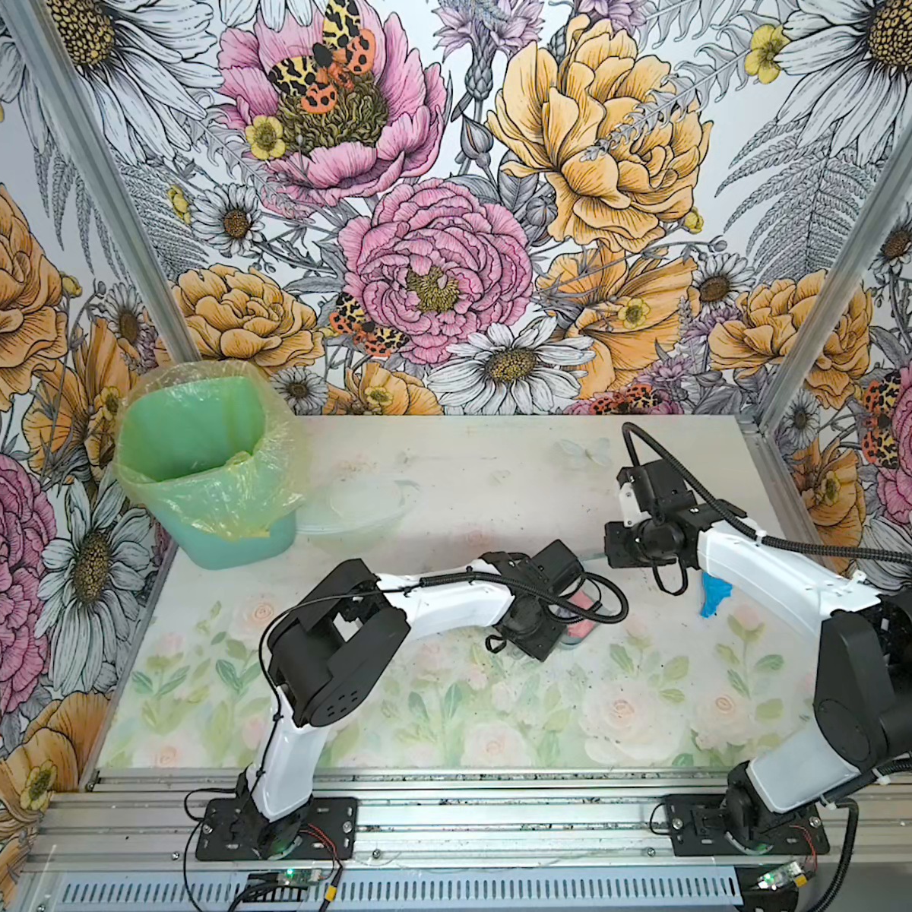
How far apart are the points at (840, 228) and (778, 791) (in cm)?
86.9
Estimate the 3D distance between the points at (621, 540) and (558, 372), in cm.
45.9
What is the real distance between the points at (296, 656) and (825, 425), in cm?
104.2
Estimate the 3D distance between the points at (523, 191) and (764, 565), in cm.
66.6
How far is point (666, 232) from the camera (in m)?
0.964
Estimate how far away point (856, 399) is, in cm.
100.4
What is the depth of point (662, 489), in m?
0.725
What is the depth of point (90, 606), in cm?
85.3
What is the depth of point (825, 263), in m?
1.006
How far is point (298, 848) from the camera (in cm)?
73.2
